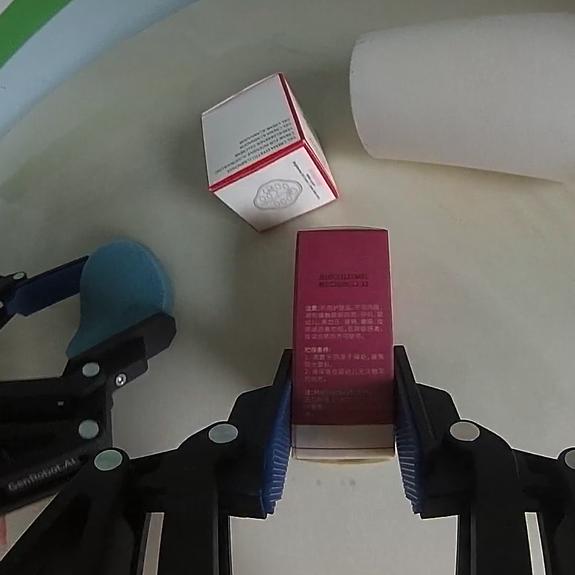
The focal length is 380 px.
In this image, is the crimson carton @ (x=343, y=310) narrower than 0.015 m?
No

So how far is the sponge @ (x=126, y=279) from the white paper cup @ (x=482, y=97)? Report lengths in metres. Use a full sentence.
The direct distance between the sponge @ (x=126, y=279) and the white paper cup @ (x=482, y=97) works out to 0.166 m.

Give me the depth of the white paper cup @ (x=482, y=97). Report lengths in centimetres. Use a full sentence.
Along the camera's viewing axis, the white paper cup @ (x=482, y=97) is 10.2 cm out.

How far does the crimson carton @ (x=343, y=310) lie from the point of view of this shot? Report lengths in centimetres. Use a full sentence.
The crimson carton @ (x=343, y=310) is at a depth of 10.8 cm.

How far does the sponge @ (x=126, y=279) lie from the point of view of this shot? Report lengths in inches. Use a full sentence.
From where the picture was taken, the sponge @ (x=126, y=279) is about 6.3 in away.

